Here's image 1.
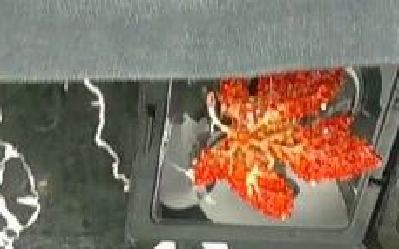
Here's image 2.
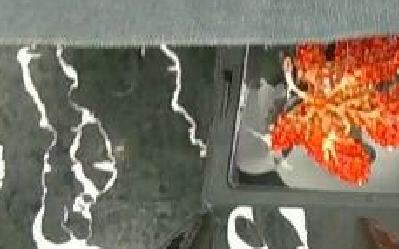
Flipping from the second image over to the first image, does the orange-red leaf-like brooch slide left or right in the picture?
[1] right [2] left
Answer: [2] left
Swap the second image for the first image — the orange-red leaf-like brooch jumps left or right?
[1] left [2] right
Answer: [1] left
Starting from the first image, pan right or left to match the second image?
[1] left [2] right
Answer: [1] left
